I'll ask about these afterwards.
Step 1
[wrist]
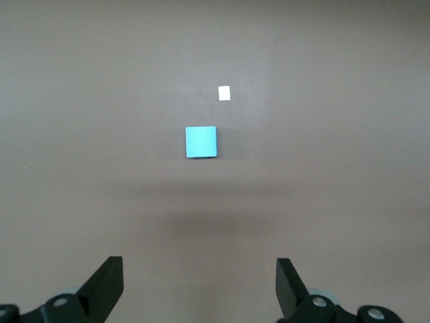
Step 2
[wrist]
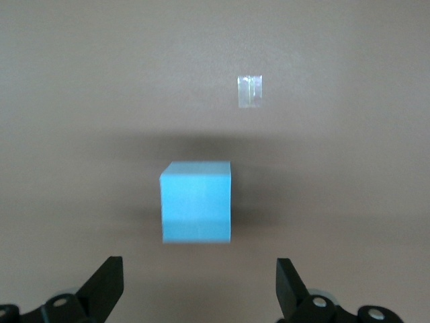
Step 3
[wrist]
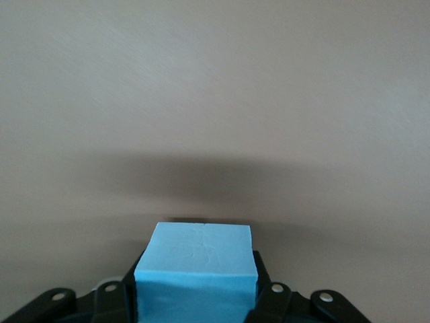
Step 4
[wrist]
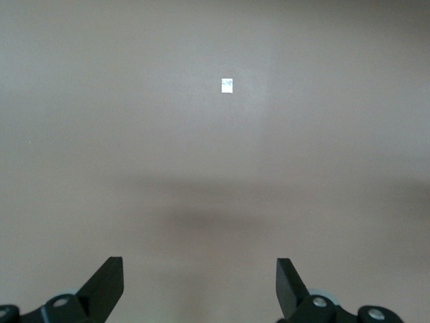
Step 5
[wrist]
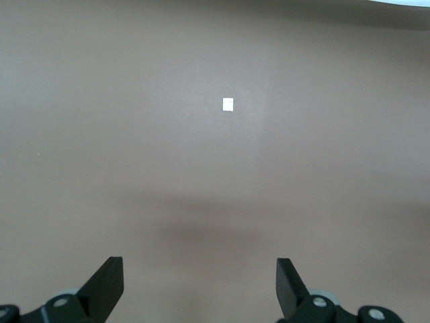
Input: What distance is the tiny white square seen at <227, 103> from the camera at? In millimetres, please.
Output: 620 mm
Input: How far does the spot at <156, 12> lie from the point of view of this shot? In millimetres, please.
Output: 602 mm
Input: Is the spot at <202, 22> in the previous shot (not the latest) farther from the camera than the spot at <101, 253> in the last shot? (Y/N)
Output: N
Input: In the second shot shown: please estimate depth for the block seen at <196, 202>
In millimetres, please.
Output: 227 mm
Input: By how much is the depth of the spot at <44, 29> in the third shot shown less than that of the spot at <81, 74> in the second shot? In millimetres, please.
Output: 97 mm
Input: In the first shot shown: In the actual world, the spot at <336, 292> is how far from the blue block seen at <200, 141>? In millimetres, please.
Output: 491 mm
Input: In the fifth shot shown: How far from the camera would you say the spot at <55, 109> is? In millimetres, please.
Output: 630 mm
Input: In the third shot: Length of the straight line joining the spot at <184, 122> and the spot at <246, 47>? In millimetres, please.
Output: 67 mm
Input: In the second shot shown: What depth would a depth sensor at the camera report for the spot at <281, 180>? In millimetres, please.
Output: 281 mm
